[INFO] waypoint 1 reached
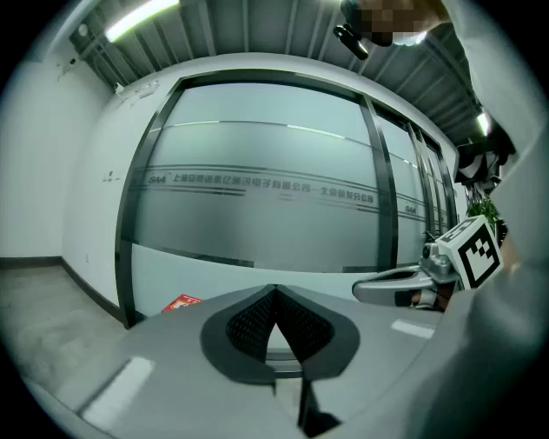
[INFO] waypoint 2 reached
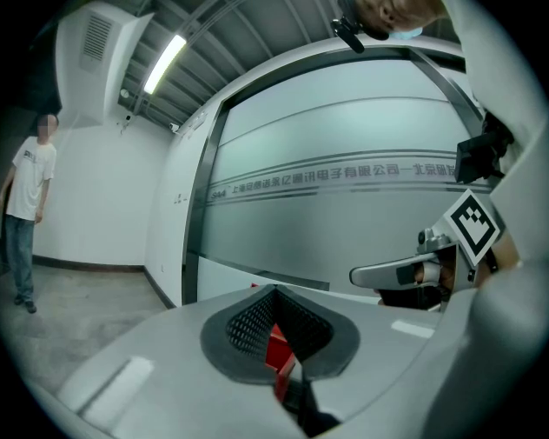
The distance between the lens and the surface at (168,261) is 49.9 inches.
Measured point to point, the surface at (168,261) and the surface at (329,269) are 67.1 inches apart.
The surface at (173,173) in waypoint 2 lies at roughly 65.5 inches from the camera.
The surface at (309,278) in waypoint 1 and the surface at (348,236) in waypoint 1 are 15.0 inches apart.
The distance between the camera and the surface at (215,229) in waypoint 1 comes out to 30.9 inches.
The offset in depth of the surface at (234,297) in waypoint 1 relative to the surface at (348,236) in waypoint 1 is -28.9 inches.
